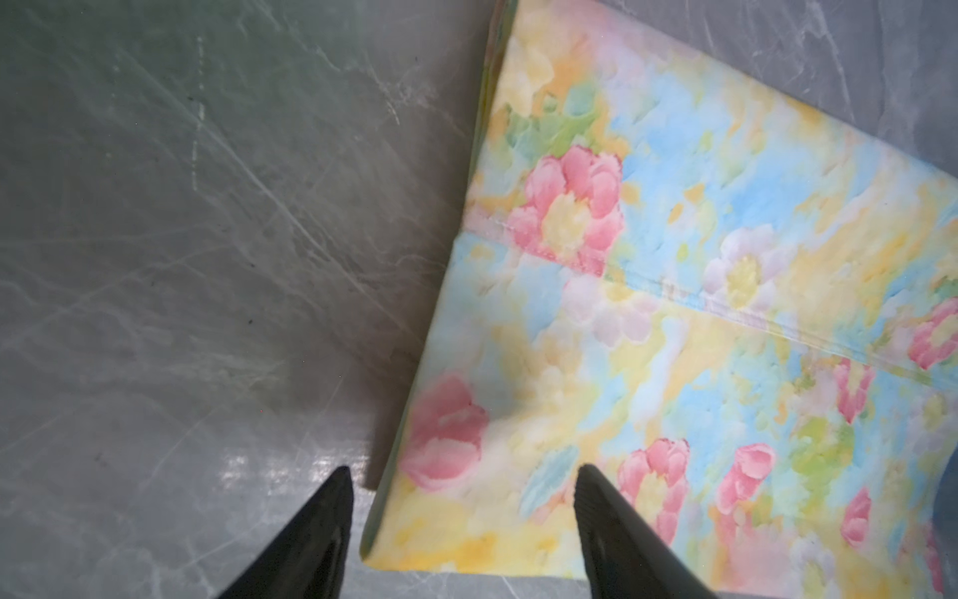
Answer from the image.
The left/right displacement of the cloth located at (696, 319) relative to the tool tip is 0.090 meters to the right.
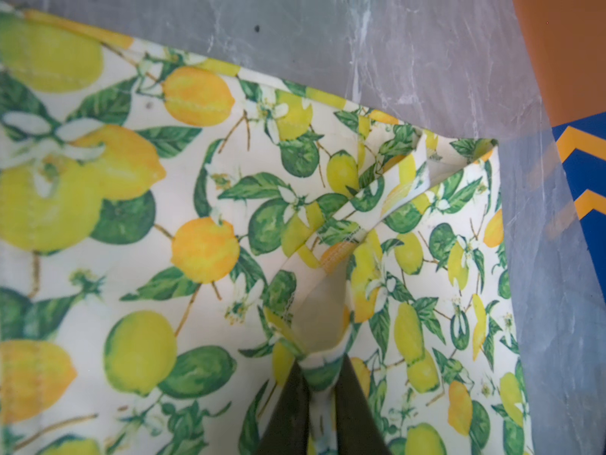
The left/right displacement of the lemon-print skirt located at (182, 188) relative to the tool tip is 0.052 meters to the left.
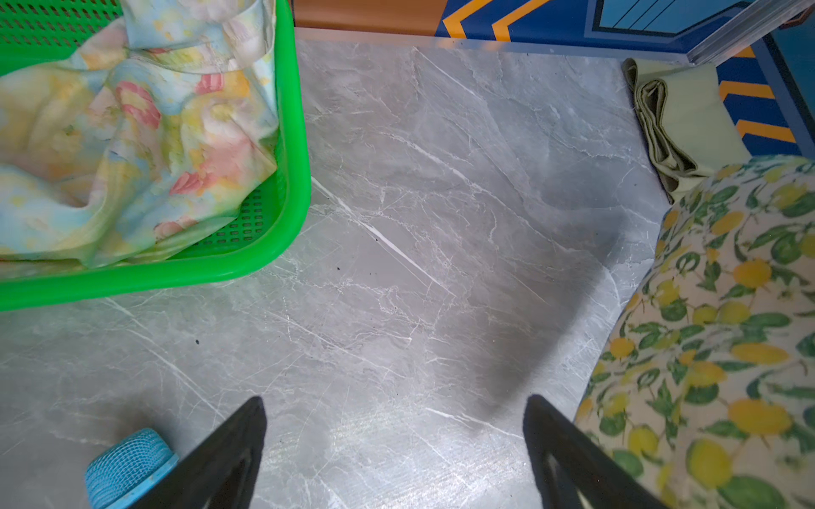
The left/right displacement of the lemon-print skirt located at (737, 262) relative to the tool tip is 0.202 meters to the right.
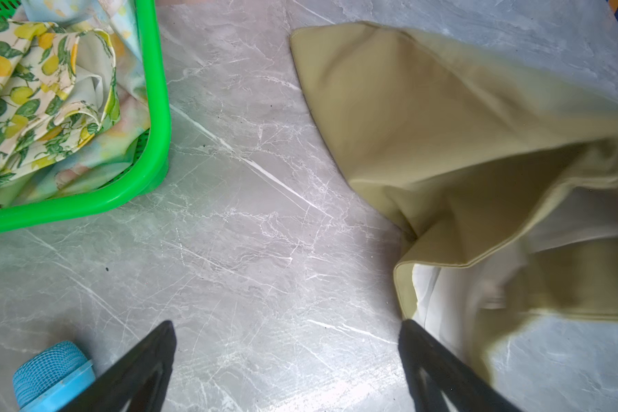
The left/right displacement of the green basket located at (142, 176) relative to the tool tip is 0.113 meters to the left.
